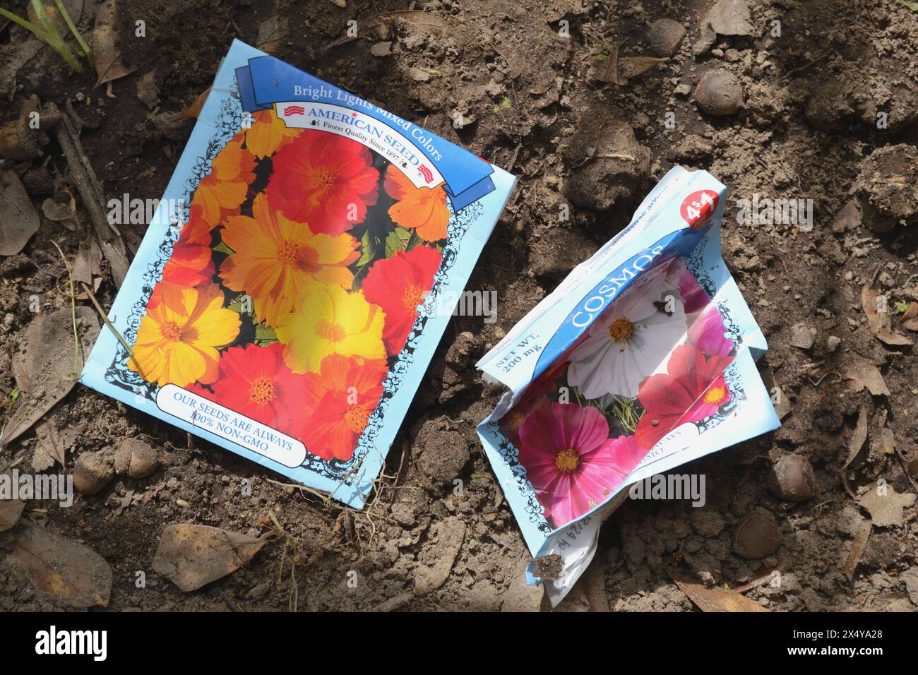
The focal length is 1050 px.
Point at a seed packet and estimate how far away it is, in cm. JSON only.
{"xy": [299, 275], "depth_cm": 28.0}
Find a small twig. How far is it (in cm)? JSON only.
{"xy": [73, 318], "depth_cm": 27.8}
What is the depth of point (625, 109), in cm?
28.2
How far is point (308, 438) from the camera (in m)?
0.277
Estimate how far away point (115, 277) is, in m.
0.280
